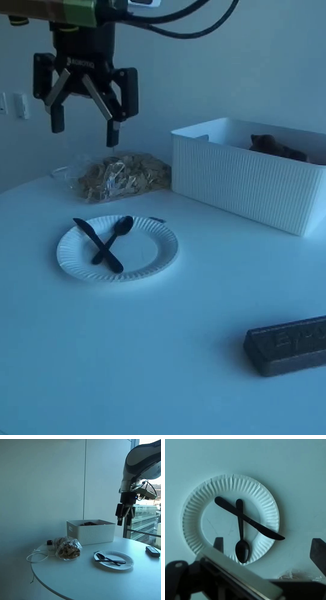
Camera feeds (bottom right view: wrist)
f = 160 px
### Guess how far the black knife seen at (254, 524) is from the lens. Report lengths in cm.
37.4 centimetres

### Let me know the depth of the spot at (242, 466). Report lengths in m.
0.346 metres

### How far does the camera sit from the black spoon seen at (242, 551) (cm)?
39.9 centimetres

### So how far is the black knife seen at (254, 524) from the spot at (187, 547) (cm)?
16.2 centimetres

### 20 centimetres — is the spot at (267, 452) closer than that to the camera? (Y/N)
N

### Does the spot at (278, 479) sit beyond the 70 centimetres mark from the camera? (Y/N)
N

